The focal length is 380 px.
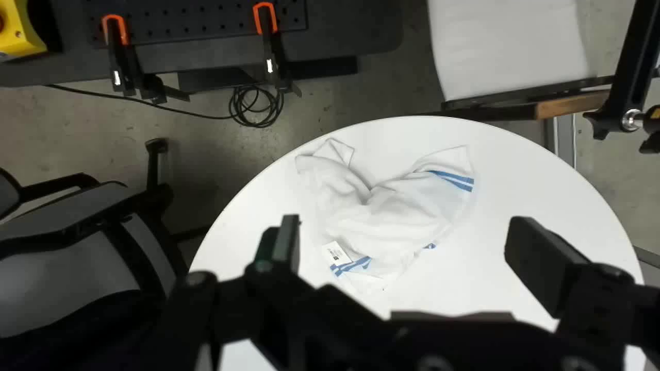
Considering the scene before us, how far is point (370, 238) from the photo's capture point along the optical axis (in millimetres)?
661

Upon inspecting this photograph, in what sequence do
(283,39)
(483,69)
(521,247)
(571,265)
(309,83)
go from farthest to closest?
(309,83) > (483,69) > (283,39) > (521,247) > (571,265)

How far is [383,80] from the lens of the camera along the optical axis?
143.2 cm

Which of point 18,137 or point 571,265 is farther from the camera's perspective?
point 18,137

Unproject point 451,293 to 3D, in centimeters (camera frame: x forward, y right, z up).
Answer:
(71.1, 23.0, -20.3)

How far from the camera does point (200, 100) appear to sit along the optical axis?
147.2cm

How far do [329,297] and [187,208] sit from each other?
5.080 feet

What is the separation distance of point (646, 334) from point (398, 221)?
521 millimetres

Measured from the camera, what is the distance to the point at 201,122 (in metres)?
1.481

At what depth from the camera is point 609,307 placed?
0.309 ft

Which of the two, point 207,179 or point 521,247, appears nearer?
point 521,247

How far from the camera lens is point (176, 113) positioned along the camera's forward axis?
1.473 m

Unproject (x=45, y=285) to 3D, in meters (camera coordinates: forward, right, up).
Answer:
(0.624, -0.468, -0.165)

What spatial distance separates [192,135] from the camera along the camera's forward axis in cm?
148.9

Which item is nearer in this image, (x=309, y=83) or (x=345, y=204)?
(x=345, y=204)

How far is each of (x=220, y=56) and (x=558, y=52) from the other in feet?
2.439

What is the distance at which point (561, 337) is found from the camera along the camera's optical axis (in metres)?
0.082

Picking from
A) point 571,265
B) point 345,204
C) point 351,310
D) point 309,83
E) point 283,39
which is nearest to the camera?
point 351,310

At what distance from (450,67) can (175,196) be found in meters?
1.156

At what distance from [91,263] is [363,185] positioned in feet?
1.884

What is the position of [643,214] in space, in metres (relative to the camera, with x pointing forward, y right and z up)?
(1.385, 1.145, -0.106)

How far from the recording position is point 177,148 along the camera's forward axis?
1.496 m

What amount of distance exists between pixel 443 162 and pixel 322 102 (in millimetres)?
875
